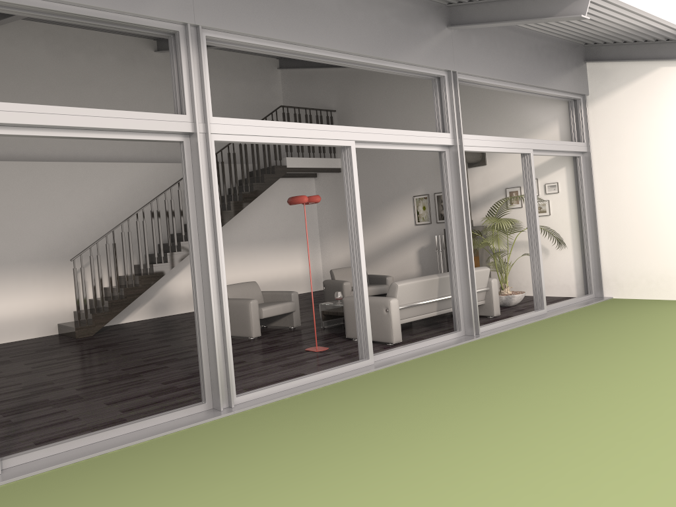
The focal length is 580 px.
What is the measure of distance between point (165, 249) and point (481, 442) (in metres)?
8.73

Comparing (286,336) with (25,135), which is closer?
(25,135)

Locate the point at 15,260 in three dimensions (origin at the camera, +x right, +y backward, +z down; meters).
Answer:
(-5.39, -9.77, 0.49)

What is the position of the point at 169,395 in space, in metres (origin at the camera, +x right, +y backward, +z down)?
(-1.53, -5.30, 1.49)

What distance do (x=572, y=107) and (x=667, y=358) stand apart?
16.0 ft

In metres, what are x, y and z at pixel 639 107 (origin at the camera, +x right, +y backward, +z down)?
(4.27, -8.29, -1.75)

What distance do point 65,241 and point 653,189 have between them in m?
9.50

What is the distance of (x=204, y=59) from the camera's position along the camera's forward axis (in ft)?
15.5

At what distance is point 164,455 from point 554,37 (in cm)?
740

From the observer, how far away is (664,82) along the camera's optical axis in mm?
8019

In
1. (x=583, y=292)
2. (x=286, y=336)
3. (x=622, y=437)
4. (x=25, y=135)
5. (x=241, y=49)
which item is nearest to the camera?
(x=622, y=437)

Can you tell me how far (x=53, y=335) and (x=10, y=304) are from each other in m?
0.86

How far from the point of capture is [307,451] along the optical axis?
3.62 m

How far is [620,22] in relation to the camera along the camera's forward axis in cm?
698

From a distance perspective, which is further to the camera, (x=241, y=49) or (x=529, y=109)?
(x=529, y=109)

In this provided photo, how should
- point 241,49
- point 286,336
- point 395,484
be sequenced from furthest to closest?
point 286,336 → point 241,49 → point 395,484

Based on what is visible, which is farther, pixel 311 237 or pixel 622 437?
pixel 311 237

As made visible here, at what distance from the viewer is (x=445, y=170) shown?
679 cm

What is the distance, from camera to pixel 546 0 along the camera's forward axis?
19.1 ft

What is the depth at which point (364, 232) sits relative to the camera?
12.8m

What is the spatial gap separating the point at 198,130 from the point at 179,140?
18cm

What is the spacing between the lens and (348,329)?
7.15 meters

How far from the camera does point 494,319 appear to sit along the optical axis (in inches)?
308
